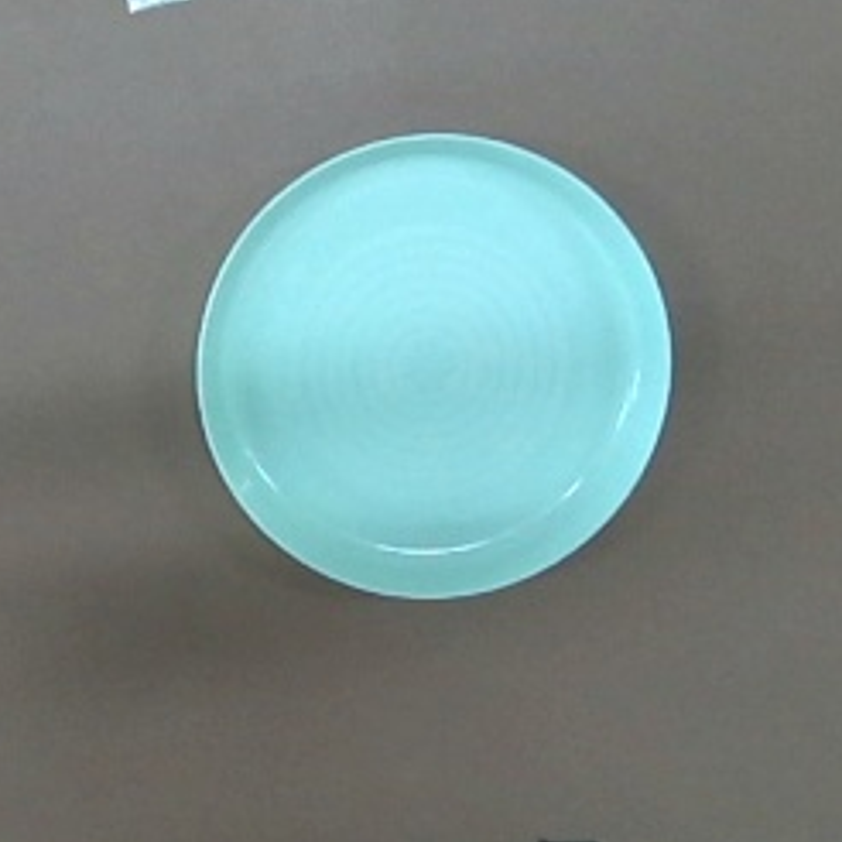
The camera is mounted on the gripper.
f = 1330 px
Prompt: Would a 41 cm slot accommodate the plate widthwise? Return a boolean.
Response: true

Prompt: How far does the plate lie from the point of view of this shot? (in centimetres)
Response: In this image, the depth of the plate is roughly 52.9 cm.

